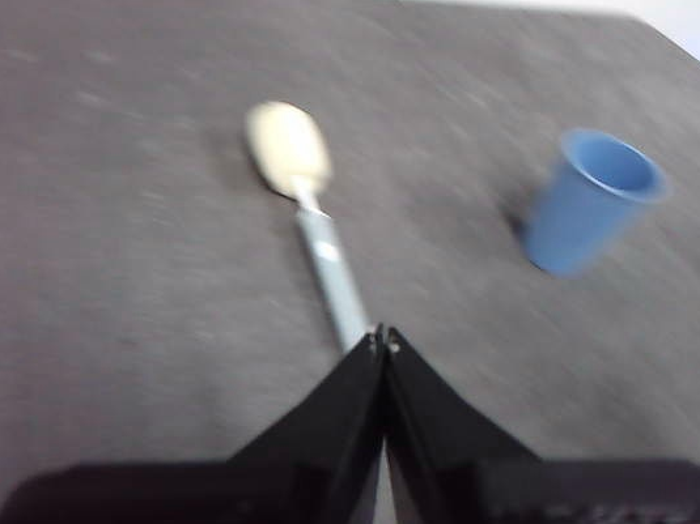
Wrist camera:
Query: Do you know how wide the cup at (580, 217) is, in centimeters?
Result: 7.1 cm
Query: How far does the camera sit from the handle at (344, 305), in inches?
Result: 16.1 in
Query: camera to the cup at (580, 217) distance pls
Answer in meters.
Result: 0.470 m
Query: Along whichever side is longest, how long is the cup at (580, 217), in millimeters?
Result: 120 mm
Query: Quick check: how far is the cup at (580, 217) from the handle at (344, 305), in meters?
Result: 0.202 m
